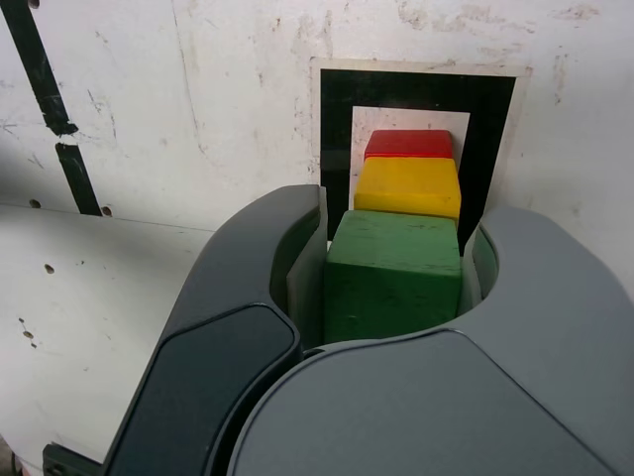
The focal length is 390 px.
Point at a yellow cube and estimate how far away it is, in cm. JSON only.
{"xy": [414, 185], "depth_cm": 15.2}
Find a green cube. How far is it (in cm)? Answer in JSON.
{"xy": [392, 265], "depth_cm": 11.1}
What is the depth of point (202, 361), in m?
0.067
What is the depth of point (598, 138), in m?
0.190
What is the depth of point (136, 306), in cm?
34.2
